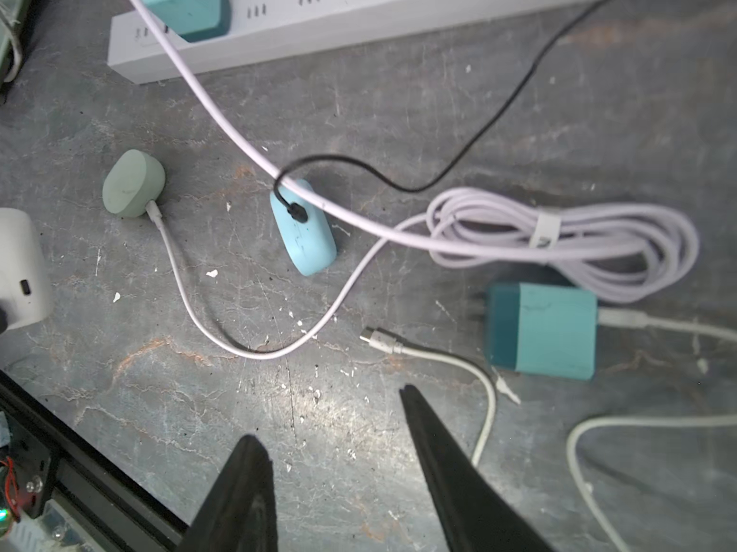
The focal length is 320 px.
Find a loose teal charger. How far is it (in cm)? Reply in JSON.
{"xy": [541, 330], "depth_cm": 16.6}
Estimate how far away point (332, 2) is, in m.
0.23
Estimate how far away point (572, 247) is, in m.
0.18
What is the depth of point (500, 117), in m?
0.22
